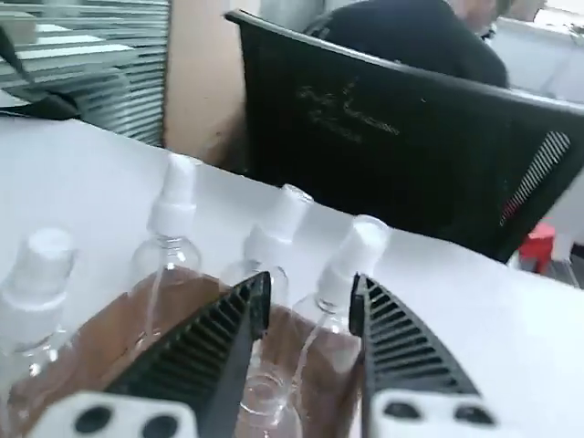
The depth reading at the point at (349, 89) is 22.5 inches.
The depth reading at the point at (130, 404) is 3.0 inches.
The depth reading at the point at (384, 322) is 4.2 inches.
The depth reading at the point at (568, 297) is 18.8 inches.
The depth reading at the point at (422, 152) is 22.7 inches.
